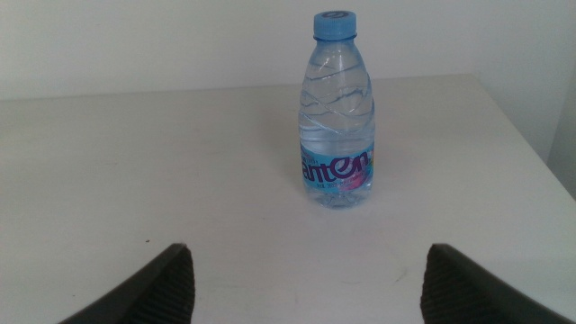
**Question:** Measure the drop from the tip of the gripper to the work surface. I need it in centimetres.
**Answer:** 15.2 cm.

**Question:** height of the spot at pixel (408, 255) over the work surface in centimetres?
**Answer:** 0.0 cm.

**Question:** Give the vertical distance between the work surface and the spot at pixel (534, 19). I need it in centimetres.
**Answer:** 7.5 cm.

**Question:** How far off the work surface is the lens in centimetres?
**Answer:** 24.3 cm.

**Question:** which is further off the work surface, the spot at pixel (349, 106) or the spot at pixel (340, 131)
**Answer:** The spot at pixel (349, 106).

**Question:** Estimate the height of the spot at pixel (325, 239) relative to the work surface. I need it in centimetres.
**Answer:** 0.0 cm.

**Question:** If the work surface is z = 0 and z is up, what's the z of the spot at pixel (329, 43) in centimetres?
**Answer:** 15.2 cm.

